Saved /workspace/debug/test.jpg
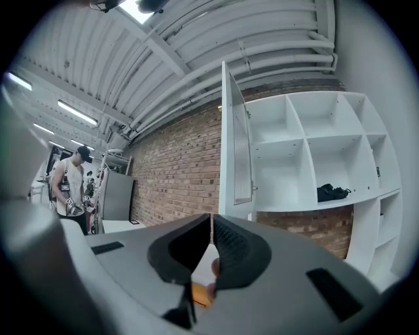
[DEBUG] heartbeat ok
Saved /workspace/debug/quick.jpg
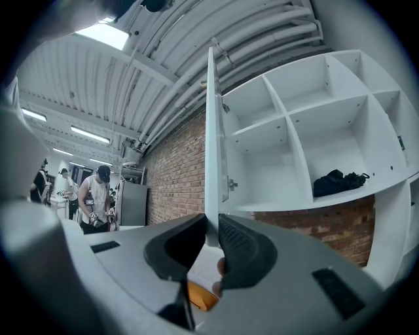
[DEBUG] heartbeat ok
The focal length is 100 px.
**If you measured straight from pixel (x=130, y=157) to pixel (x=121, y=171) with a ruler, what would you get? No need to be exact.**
Somewhere around 147 cm.

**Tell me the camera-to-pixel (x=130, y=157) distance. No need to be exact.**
Maybe 306 cm.

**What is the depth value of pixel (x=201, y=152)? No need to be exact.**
104 cm from the camera.

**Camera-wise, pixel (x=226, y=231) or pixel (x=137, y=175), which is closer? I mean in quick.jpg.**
It looks like pixel (x=226, y=231) is nearer.

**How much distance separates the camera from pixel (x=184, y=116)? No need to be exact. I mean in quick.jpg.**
Its depth is about 150 cm.

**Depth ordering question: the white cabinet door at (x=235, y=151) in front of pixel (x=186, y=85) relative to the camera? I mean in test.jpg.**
Yes.

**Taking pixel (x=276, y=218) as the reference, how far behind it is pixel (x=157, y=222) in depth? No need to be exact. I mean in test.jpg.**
by 53 cm

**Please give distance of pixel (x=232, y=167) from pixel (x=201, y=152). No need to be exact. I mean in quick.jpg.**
Straight line: 65 cm.

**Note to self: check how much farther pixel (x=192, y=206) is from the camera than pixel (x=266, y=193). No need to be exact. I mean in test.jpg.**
It's 34 cm deeper.

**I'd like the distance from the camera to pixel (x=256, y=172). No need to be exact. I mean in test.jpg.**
Pixel (x=256, y=172) sits about 64 cm away.

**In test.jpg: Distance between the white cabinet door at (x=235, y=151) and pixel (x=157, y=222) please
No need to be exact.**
Straight line: 137 cm.

